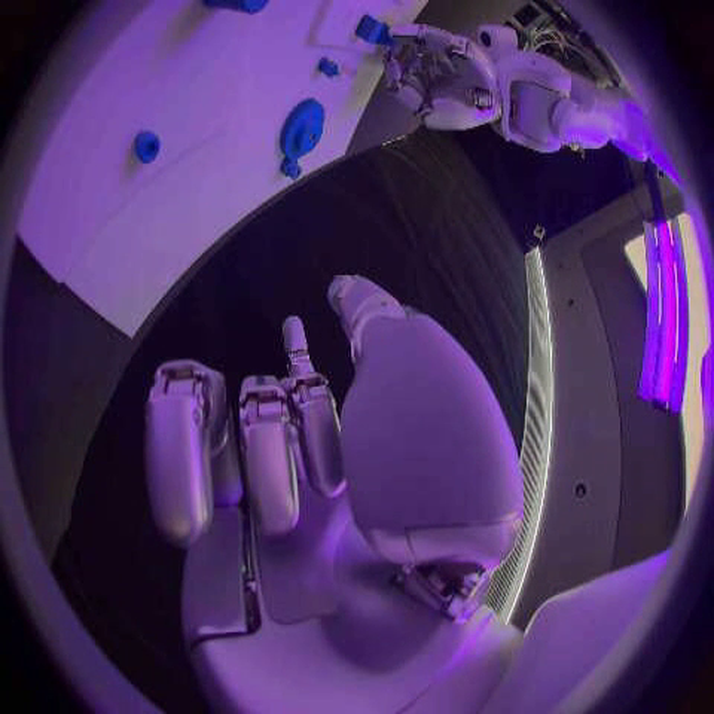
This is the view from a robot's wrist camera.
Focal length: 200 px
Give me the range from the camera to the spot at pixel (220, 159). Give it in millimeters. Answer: I'd estimate 115 mm.
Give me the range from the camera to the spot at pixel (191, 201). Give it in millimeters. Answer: I'd estimate 117 mm.
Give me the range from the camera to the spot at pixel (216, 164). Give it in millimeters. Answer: I'd estimate 114 mm.
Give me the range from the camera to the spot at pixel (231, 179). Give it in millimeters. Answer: I'd estimate 143 mm.
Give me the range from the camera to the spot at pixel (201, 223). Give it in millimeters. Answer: I'd estimate 147 mm.
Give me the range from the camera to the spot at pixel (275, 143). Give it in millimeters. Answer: I'd estimate 155 mm.
